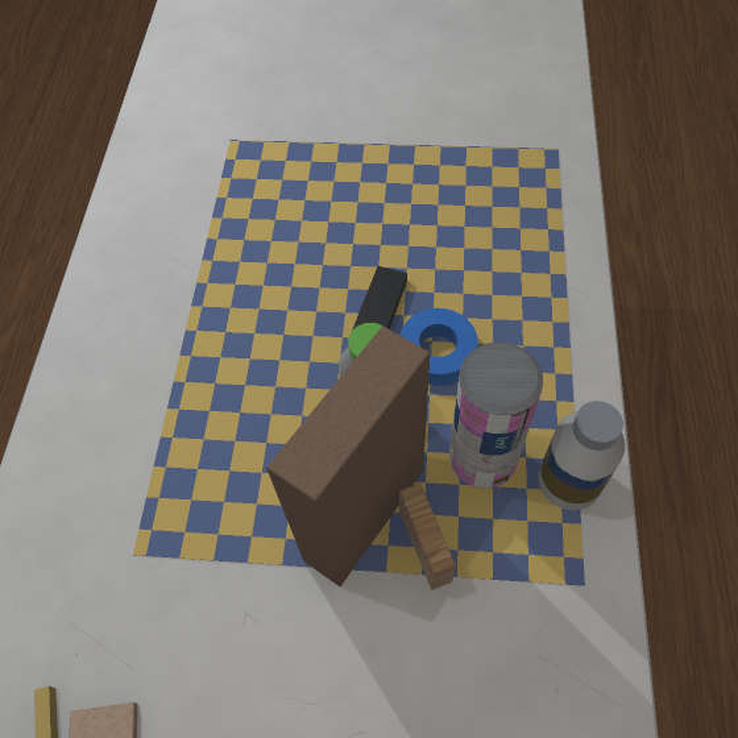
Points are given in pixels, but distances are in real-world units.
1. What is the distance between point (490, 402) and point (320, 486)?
13.1 centimeters.
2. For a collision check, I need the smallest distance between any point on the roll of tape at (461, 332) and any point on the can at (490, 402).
4.4 centimeters.
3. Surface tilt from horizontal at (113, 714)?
0°.
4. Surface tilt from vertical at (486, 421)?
0°.
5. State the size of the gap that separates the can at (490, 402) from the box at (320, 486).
2.2 centimeters.
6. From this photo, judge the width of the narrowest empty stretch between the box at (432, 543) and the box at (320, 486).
0.3 centimeters.
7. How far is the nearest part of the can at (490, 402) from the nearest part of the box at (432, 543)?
3.7 centimeters.
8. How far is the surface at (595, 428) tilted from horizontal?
0°.
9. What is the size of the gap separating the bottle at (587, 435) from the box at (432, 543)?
9.1 centimeters.
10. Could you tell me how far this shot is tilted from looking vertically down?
30°.
